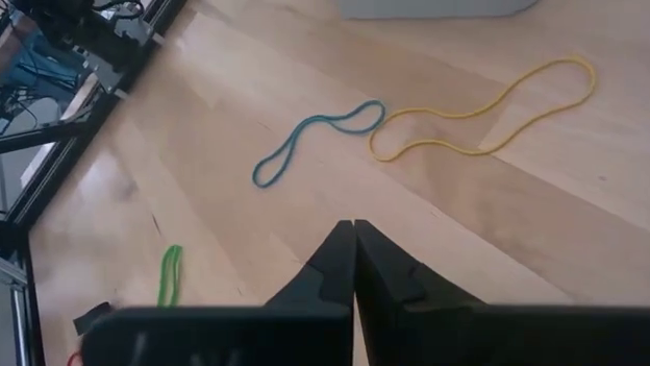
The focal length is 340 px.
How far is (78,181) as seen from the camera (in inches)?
21.22

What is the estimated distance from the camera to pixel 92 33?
484 mm

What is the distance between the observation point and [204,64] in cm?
44.9

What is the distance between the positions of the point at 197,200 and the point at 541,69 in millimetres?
321

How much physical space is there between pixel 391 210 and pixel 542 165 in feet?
0.310

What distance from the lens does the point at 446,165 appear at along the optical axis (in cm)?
22.7

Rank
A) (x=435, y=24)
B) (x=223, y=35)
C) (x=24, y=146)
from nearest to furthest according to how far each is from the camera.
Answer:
1. (x=435, y=24)
2. (x=223, y=35)
3. (x=24, y=146)

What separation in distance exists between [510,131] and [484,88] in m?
0.039

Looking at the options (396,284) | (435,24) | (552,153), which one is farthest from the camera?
(435,24)

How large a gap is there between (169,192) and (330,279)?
1.222ft

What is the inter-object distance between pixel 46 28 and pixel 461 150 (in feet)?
1.829

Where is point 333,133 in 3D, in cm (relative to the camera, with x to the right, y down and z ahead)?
(0.8, -4.2, 28.9)

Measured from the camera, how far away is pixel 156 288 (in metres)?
0.344

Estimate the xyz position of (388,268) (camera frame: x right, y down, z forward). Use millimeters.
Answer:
(14, 19, 73)

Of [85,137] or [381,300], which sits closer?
[381,300]

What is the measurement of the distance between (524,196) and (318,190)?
0.146 metres

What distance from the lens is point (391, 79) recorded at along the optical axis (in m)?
0.276

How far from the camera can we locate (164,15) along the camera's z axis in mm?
541

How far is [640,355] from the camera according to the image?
0.117ft

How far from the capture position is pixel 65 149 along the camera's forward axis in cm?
55.9

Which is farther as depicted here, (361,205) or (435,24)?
(435,24)

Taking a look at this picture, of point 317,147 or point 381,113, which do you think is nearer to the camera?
point 381,113

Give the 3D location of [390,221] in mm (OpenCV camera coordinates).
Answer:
(45, 27, 234)
